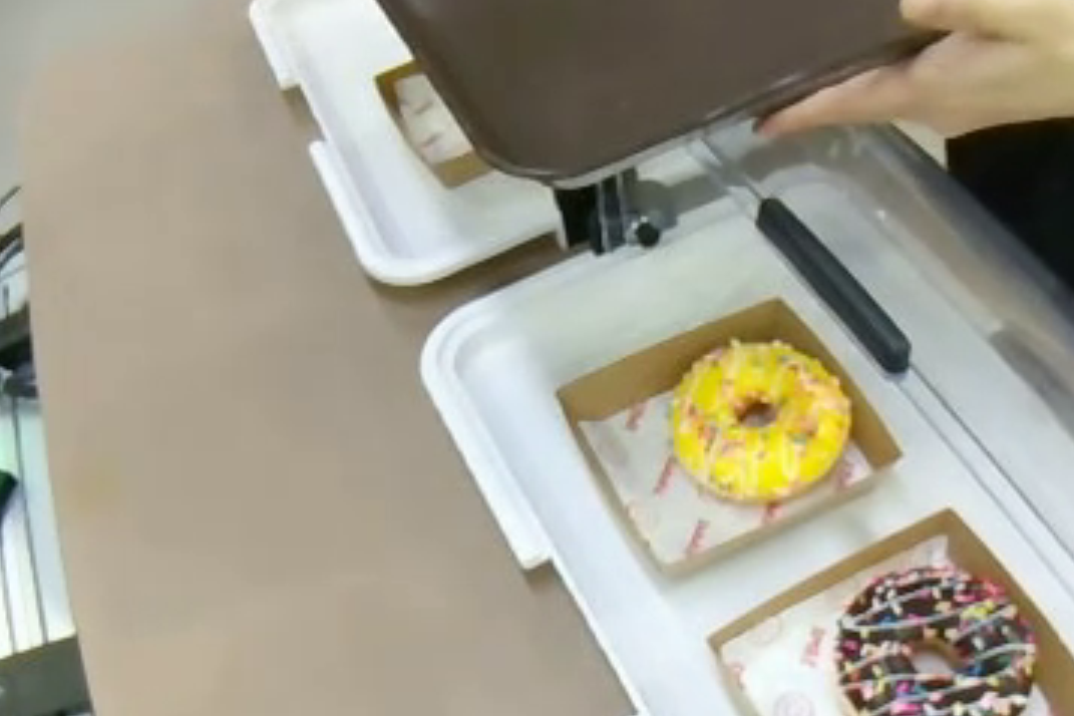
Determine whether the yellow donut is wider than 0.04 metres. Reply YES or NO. YES
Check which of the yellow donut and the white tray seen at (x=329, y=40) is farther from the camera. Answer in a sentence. Comparing the yellow donut with the white tray seen at (x=329, y=40), the object at greater depth is the white tray.
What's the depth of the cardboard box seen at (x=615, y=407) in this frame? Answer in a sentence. From the lens, the cardboard box seen at (x=615, y=407) is about 0.603 metres away.
